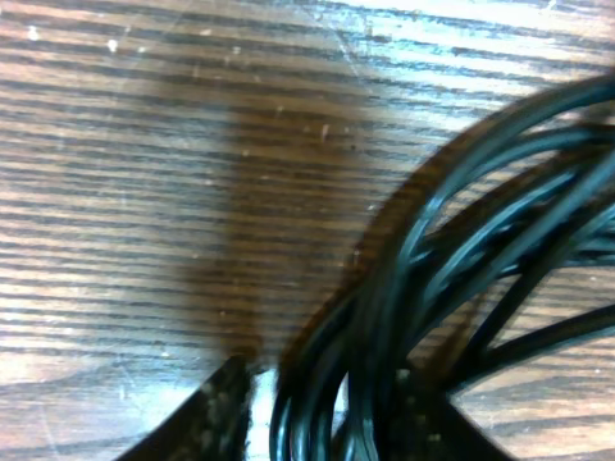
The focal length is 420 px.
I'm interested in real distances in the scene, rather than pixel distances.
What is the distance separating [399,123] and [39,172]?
7.1cm

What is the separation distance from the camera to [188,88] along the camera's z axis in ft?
0.259

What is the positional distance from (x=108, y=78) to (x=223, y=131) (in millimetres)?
23

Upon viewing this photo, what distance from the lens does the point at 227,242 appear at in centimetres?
8.8

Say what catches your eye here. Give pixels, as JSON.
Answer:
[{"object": "cables", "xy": [475, 243]}]

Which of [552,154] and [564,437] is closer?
[552,154]

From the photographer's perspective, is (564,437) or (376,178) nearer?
(376,178)

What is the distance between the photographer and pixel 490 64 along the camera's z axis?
0.078 meters

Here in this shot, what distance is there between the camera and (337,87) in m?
0.079

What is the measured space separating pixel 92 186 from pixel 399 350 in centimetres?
7.1

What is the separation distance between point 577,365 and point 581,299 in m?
0.018

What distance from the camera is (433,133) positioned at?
82 mm

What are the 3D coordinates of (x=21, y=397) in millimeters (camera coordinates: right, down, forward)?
(-66, 39, 98)

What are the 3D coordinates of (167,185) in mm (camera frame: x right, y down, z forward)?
(-28, -9, 84)

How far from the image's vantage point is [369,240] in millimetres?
88

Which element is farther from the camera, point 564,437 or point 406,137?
point 564,437

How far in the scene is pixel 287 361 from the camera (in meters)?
0.096

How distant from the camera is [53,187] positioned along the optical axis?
0.276 feet
